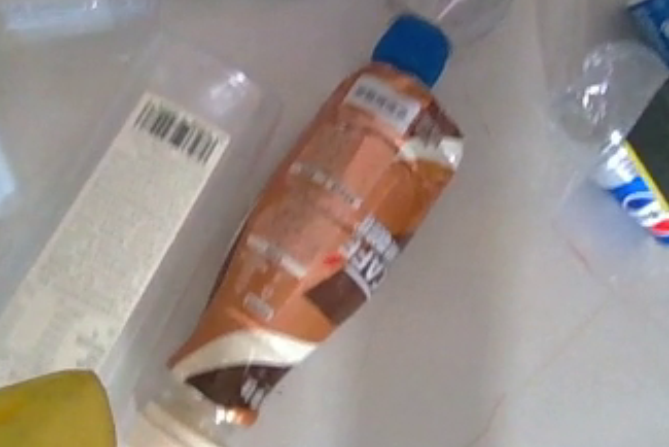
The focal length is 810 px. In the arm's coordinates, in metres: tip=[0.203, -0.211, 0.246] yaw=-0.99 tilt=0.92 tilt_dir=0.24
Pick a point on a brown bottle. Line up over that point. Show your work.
Brown bottle: at (328, 235)
Where the gripper would land: (157, 440)
Error right in the picture ≈ 0.048 m
Error up in the picture ≈ 0.067 m
Picture right, in the arm's axes = (cos(yaw), sin(yaw)) = (cos(-0.99), sin(-0.99)) = (0.549, -0.836)
Picture up, in the arm's axes = (-sin(yaw), cos(yaw)) = (0.836, 0.549)
Move = error right · picture right + error up · picture up = 0.048 · (0.549, -0.836) + 0.067 · (0.836, 0.549) = (0.082, -0.003) m
New position = tip + move = (0.203, -0.211) + (0.082, -0.003) = (0.285, -0.214) m
Distance to move = √(0.082² + (-0.003)²) = 0.082 m
Lined up before the move (within 0.02 m)? 0.082 ≥ 0.02, so no
